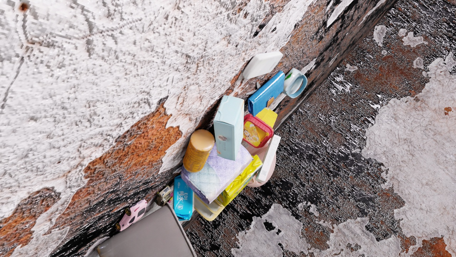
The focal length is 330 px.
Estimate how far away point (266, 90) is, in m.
0.947
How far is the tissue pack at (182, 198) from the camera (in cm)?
99.5
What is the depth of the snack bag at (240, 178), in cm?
110.6
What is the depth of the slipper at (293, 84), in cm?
122.0
